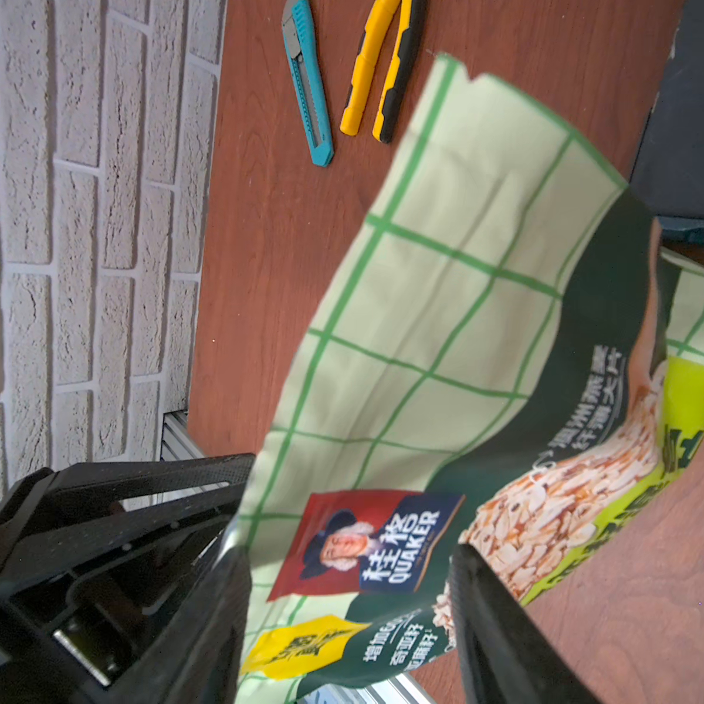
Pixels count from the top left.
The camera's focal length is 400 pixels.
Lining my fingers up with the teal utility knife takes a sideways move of five centimetres to the left.
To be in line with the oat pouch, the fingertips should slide four centimetres to the right.
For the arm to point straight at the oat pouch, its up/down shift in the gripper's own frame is five centimetres up.
